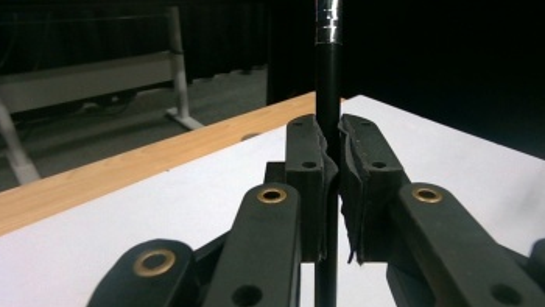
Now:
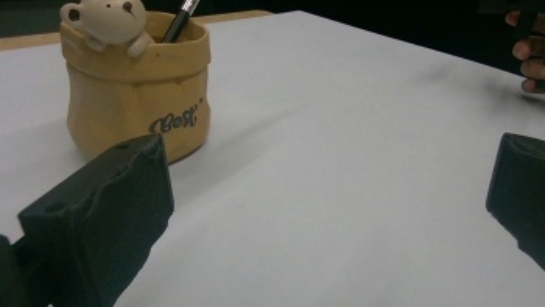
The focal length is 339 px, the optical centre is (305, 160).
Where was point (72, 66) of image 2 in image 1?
out of view
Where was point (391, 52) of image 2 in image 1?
[466, 159]
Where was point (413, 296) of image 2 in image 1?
out of view
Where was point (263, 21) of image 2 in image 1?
hidden
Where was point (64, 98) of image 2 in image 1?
hidden
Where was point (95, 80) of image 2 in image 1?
out of view
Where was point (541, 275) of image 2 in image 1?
out of view
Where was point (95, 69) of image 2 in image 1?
out of view
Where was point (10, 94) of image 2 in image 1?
[56, 297]
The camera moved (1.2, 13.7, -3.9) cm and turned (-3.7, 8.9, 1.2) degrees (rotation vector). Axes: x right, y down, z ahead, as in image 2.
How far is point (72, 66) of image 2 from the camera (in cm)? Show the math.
Match in image 1: out of view, so can't triangulate
Estimated depth ≈ 17.2 cm
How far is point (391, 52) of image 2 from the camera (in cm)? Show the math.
Match in image 1: (466, 159)
Lens distortion: small
With the camera's turn undone = (466, 159) rotated by (3.7, -8.9, -1.2) degrees = (405, 135)
Shift in y = 135 − 52 = 83 px
Pixels from centre = 135 − 160 = -25 px
Depth = (focal length × move down − pixels from centre × move ahead) / shift = (339 × 13.7 − (-25) × (-3.9)) / 83 = (4644.3 − 97.5) / 83 = 4546.8 / 83 = 54.8 cm
